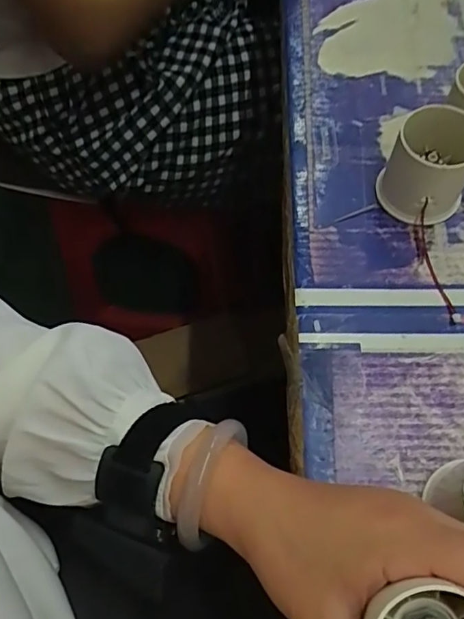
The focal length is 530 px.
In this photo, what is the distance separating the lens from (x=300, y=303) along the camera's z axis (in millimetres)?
339

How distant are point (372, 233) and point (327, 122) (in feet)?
0.33

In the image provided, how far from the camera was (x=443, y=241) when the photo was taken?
0.36 meters

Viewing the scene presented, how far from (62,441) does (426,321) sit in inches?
8.91

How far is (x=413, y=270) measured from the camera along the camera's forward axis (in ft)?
1.15

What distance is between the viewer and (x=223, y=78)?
23.30 inches

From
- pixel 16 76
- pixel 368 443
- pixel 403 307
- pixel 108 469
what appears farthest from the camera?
pixel 16 76

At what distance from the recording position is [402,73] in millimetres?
438

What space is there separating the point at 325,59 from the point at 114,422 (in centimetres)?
33.7

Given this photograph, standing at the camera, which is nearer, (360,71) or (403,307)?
(403,307)

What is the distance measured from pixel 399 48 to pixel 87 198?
0.42 metres

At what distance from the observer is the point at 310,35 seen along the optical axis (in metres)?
0.47

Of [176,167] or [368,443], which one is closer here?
[368,443]

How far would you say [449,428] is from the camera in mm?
297

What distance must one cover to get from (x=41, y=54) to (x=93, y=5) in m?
0.07

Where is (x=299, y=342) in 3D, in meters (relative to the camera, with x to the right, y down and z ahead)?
(0.042, 0.022, 0.328)

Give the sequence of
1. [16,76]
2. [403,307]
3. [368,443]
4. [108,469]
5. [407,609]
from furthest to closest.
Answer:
[16,76] > [403,307] > [368,443] > [108,469] > [407,609]

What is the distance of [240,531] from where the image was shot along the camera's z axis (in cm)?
23.5

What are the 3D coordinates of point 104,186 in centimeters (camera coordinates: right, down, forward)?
(-14.6, -13.6, 62.7)

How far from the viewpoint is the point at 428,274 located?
1.142ft

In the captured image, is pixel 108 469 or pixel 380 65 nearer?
pixel 108 469

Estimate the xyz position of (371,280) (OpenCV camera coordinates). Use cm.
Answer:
(9.0, -1.7, 34.7)

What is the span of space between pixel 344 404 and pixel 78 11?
1.636 ft
